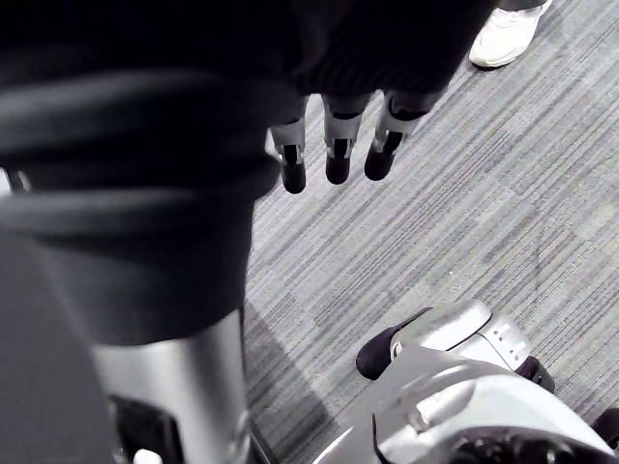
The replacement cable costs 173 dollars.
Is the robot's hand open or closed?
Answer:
The hand looks open, with its fingers extended.
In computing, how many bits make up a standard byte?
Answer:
A standard byte is made up of eight bits.
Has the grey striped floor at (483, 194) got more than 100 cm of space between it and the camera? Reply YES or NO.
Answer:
NO
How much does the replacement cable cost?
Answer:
It costs 173 dollars.
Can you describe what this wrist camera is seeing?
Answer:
The view looks down past dark and silver robot parts, with three black-tipped fingers near the top, onto a carpet with a streaky pattern. Glossy white and silver robotic parts fill the lower right. Part of a white shoe shows in the top right corner.
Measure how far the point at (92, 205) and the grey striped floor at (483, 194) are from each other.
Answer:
65.3 cm
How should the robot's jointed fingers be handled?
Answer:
Gently, without forcing the joints.
